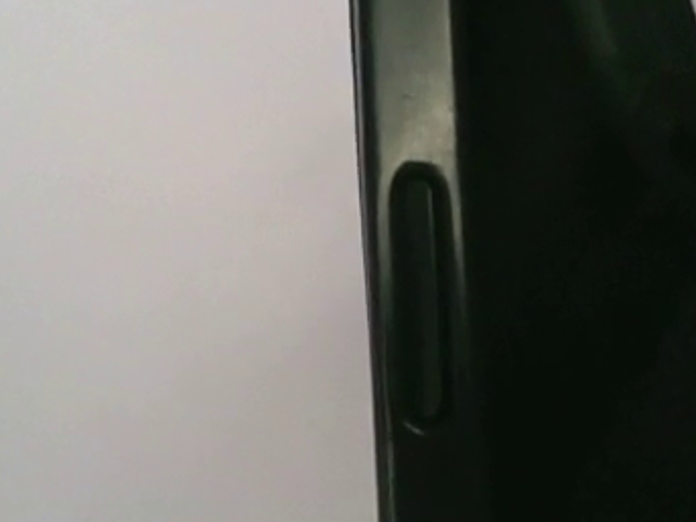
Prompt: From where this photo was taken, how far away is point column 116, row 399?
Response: 356 millimetres.

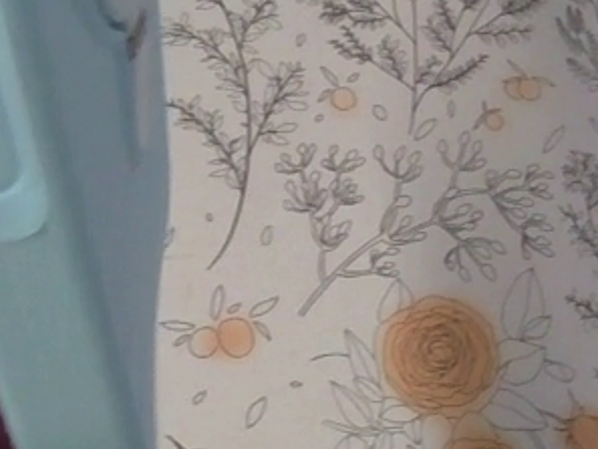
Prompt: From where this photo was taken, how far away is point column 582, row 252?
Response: 294 millimetres.

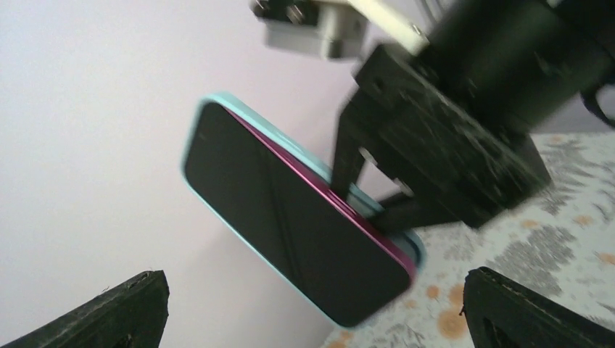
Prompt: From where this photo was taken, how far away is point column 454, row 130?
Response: 91 millimetres.

